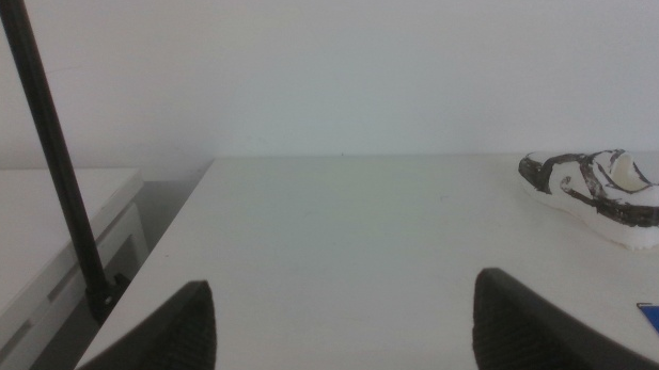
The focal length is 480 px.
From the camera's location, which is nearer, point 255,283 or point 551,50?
point 255,283

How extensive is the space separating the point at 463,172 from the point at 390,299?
0.843ft

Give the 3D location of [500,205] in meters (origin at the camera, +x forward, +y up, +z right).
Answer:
(0.510, -0.022, 0.181)

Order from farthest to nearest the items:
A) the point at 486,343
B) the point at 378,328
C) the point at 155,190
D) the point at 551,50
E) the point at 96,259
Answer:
1. the point at 155,190
2. the point at 551,50
3. the point at 96,259
4. the point at 378,328
5. the point at 486,343

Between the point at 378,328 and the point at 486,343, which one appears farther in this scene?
the point at 378,328

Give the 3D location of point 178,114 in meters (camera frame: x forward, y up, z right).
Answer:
(0.640, 0.093, -0.198)

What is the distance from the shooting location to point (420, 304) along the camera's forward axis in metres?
0.374

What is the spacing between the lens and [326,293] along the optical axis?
39.3 centimetres

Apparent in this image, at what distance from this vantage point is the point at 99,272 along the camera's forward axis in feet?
1.582

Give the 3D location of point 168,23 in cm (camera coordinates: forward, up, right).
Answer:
(58.6, 19.3, -19.3)

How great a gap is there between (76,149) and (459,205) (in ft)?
1.700

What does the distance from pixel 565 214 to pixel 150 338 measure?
0.482 meters

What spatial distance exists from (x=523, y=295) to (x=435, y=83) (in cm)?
52.8

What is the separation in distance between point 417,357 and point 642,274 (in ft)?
0.699

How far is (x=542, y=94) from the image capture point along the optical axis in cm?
59.5

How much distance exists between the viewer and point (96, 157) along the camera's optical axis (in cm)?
67.8

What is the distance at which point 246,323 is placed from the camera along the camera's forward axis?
1.196ft

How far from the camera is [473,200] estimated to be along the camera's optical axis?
521 mm

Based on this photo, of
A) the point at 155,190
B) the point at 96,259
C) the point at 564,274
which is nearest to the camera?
the point at 564,274

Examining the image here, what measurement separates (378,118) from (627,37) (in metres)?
0.302

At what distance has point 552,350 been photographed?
8.3cm

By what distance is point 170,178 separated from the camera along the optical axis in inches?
27.02

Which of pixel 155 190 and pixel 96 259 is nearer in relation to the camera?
pixel 96 259
